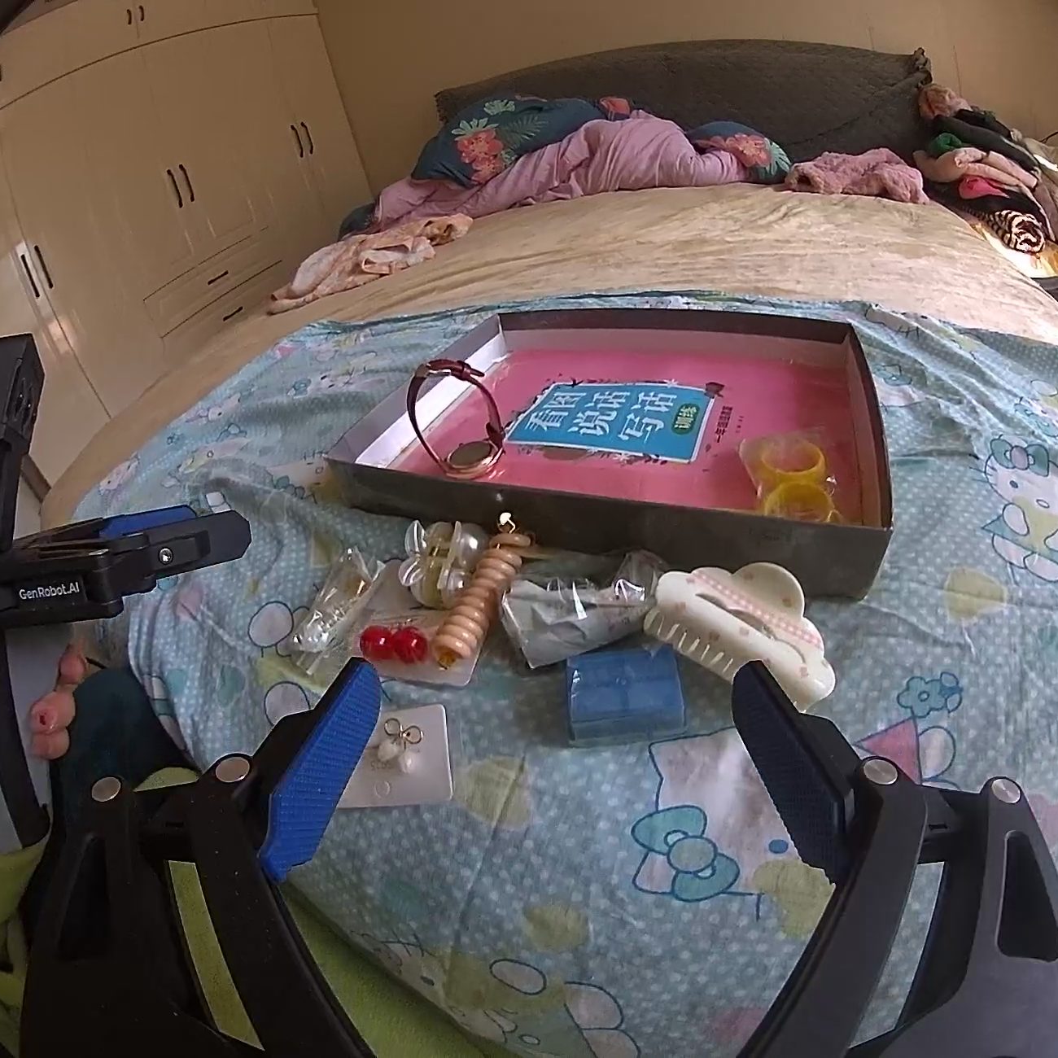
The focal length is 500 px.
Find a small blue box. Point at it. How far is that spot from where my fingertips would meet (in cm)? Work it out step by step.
Where the fingertips would meet: at (559, 672), depth ≈ 12.9 cm
Small blue box: at (625, 696), depth ≈ 16.8 cm
Forward = object depth - fingertip depth = 16.8 - 12.9 = 3.9 cm
Right of the fingertips ≈ 2.3 cm
Down from the fingertips ≈ 2.0 cm
Straight-line distance = sqrt(forward^2 + right^2 + down^2) = sqrt(3.9^2 + 2.3^2 + 2.0^2) = 4.9 cm
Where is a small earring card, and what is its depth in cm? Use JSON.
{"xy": [408, 776], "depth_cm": 17.1}
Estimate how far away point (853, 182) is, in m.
0.940
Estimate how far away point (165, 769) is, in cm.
19.2
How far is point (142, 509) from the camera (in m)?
0.400
